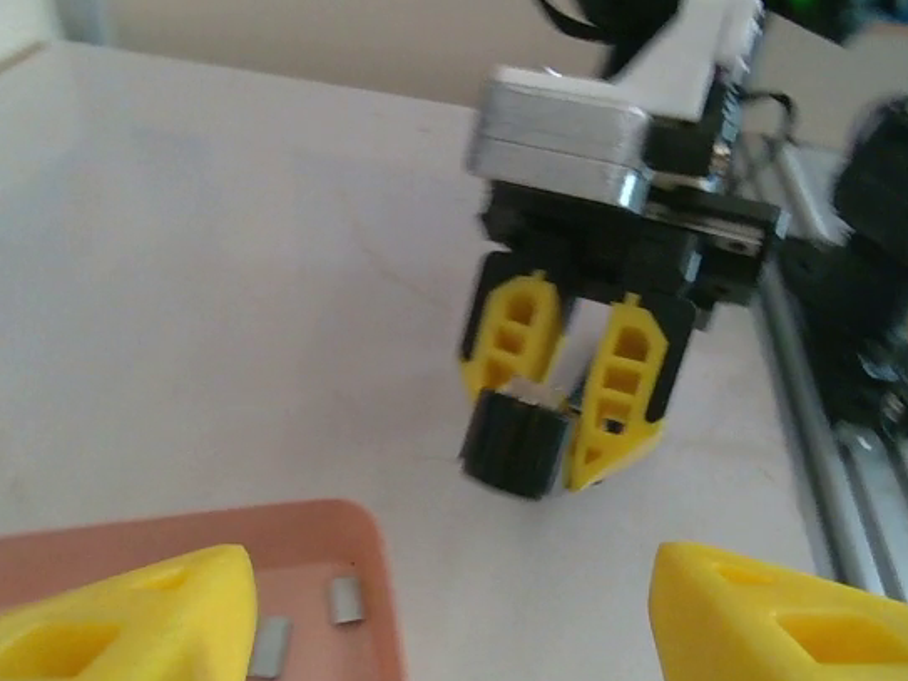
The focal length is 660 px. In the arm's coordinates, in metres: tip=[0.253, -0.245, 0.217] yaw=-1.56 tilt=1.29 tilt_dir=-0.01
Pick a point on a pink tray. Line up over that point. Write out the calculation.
Pink tray: pixel (301, 544)
Spot straight below the gripper: below the image
Gap right in the image ~ -0.055 m
Gap up in the image ~ 0.110 m
Image right, in the arm's axes = (cos(yaw), sin(yaw)) = (cos(-1.56), sin(-1.56)) = (0.011, -1.000)
Image up, in the arm's axes = (-sin(yaw), cos(yaw)) = (1.000, 0.011)
Move = gap right * image right + gap up * image up = -0.055 * (0.011, -1.000) + 0.110 * (1.000, 0.011) = (0.109, 0.056) m
Target = tip + move = (0.253, -0.245) + (0.109, 0.056) = (0.362, -0.189) m
Length of the move = sqrt(0.109**2 + 0.056**2) = 0.123 m
Lined up already (within 0.02 m)? 0.123 >= 0.02, so no
